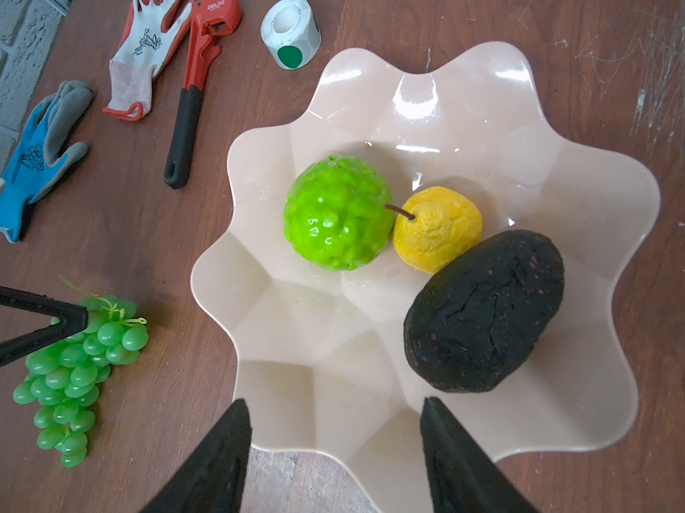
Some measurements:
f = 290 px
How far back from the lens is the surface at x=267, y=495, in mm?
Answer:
I'd estimate 223mm.
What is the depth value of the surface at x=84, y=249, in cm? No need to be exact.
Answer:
It's about 34cm away.
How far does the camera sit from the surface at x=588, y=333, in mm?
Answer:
Around 142mm.
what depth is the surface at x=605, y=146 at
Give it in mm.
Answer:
Maybe 197mm.
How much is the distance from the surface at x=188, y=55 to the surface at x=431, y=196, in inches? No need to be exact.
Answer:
roughly 13in
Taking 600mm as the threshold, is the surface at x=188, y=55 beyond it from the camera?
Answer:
no
